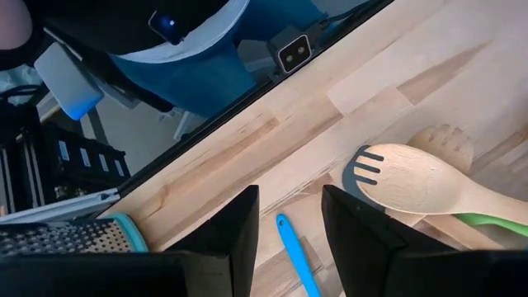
To face the blue spatula handle located at (298,252) head-on, the hand should translate 0.021 m right and 0.151 m down.
The fingertips would draw level with the blue spatula handle located at (298,252) after a forward move of 0.137 m.
Centering the tool tip on the wooden spoon located at (437,189) calls for a sideways translation of 0.145 m right.
